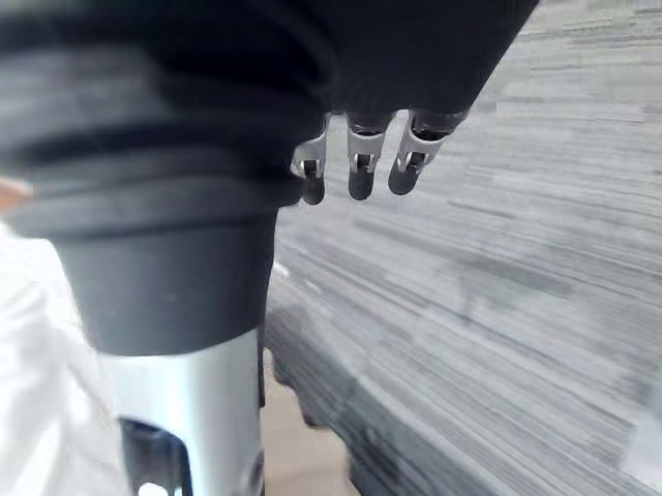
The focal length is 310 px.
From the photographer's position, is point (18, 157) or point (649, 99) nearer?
point (18, 157)

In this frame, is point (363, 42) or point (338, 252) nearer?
point (363, 42)

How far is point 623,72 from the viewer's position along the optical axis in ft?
1.72

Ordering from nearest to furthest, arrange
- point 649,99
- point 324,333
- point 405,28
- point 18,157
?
1. point 18,157
2. point 405,28
3. point 649,99
4. point 324,333

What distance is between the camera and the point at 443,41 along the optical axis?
73mm

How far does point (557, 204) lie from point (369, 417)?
1.791 feet

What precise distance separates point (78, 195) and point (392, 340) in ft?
2.23

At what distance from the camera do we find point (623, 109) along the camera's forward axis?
1.694 feet

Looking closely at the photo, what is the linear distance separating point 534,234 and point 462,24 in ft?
1.96

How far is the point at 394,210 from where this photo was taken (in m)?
0.74

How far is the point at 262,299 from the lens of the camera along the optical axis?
69mm

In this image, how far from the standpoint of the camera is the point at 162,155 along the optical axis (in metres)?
0.05

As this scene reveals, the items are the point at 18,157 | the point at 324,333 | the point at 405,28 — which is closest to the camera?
the point at 18,157

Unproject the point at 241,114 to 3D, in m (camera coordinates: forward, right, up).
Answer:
(0.051, -0.013, 0.024)

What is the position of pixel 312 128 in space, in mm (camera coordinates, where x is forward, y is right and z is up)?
(65, -2, 27)

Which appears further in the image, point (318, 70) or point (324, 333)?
point (324, 333)

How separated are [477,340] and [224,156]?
24.60 inches

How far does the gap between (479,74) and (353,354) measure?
0.69m

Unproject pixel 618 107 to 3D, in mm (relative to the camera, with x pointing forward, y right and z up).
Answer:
(521, 499, 259)

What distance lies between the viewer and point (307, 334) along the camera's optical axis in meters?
0.82

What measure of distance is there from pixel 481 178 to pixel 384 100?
25.00 inches

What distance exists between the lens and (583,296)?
0.50m

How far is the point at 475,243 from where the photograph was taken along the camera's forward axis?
615 millimetres
